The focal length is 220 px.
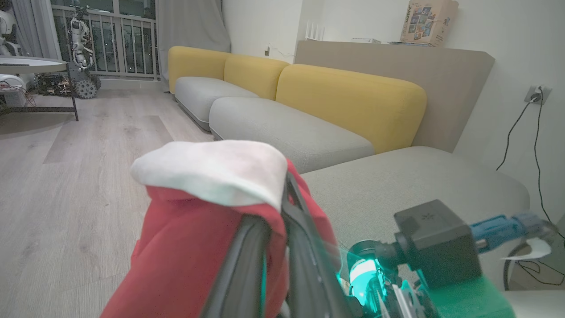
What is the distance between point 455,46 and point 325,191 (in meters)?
1.36

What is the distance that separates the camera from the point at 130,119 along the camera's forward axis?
190.0cm

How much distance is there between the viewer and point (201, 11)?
9.657 feet

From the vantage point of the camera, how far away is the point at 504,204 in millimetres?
689

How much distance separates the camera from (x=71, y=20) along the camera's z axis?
2103mm

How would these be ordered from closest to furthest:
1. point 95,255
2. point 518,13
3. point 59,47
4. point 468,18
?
point 95,255
point 518,13
point 468,18
point 59,47

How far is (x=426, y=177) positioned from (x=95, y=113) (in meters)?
2.57

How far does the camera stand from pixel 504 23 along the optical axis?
3.470ft

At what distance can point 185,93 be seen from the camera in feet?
7.14

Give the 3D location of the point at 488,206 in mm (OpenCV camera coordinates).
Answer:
(630, 147, 647)

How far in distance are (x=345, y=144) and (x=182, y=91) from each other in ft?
6.46

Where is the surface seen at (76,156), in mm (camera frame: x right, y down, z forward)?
(-1219, -15, 1243)

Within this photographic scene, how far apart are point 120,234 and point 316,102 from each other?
133.7cm

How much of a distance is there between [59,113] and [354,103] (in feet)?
8.10

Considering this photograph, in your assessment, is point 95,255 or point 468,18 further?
point 468,18

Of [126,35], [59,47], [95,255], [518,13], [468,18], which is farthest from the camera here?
[126,35]

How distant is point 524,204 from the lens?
72.6 cm

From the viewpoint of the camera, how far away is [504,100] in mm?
1109

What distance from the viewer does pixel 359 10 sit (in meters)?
1.79

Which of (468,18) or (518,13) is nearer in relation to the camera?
(518,13)

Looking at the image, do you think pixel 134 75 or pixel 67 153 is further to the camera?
pixel 134 75

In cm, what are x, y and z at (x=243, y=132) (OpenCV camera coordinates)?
(-23.4, -16.2, 129.7)

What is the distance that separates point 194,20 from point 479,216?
11.935ft
